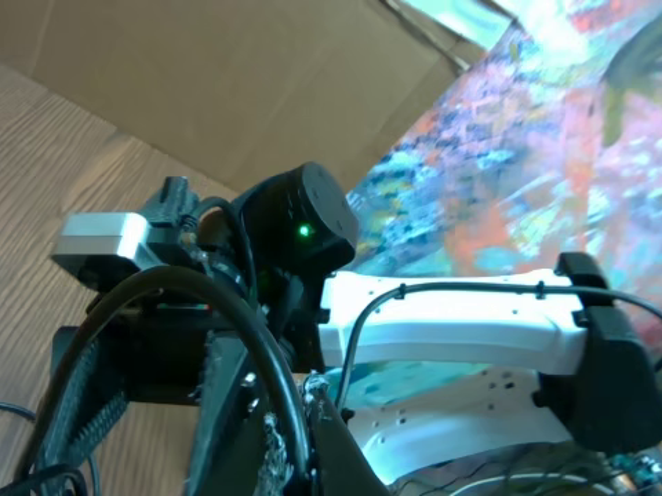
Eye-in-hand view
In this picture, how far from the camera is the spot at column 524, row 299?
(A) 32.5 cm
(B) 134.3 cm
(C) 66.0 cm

(A)

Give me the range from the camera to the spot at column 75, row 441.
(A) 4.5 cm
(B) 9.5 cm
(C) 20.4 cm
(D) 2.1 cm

(C)

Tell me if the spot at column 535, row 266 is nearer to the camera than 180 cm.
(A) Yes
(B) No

(A)

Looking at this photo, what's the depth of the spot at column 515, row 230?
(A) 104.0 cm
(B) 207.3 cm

(A)

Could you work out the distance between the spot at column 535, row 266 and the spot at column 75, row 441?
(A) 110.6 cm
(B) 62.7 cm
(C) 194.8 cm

(A)

